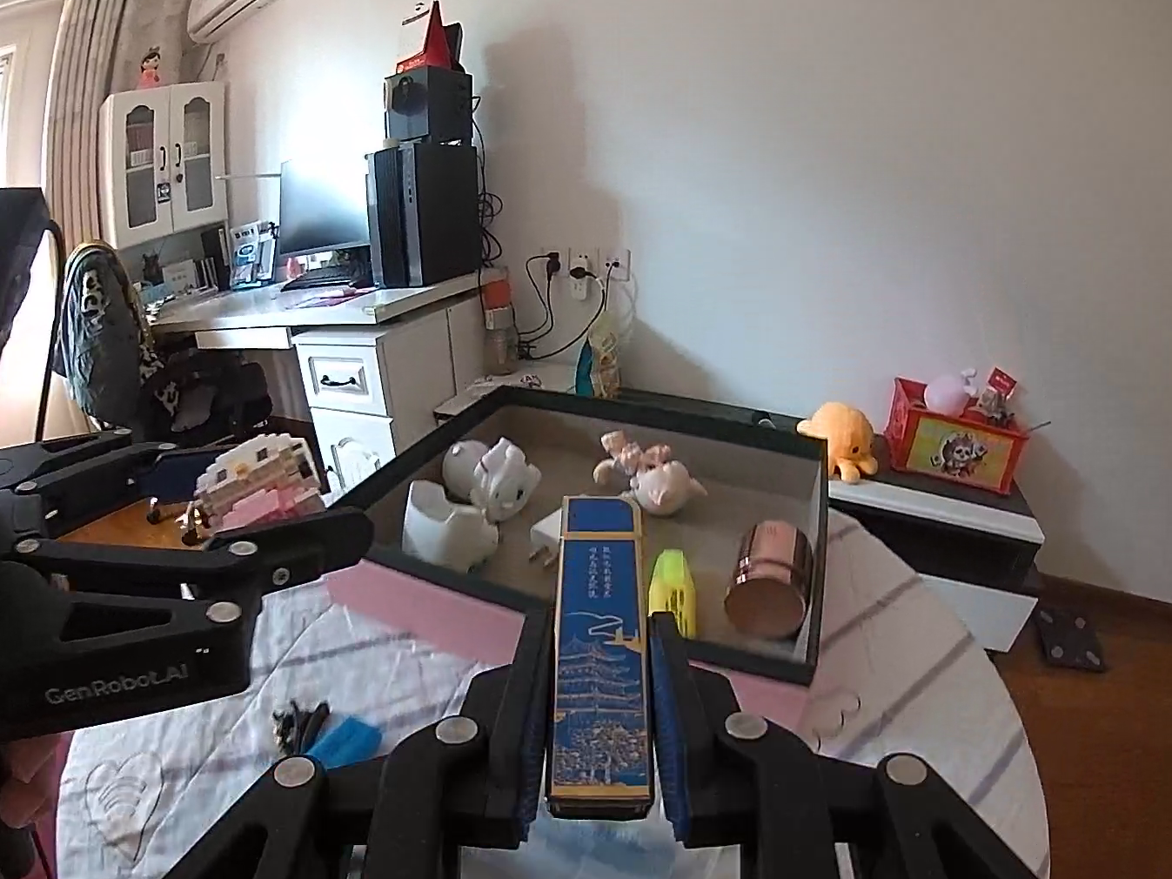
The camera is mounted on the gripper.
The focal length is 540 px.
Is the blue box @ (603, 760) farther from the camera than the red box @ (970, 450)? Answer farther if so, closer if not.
closer
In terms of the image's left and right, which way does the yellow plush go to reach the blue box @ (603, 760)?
left
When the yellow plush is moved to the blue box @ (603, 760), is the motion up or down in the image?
down
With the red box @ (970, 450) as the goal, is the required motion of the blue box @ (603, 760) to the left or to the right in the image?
right
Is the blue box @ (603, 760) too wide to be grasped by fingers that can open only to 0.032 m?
no
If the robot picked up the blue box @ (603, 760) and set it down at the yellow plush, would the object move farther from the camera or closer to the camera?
farther
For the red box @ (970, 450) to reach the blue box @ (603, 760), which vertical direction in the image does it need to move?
down
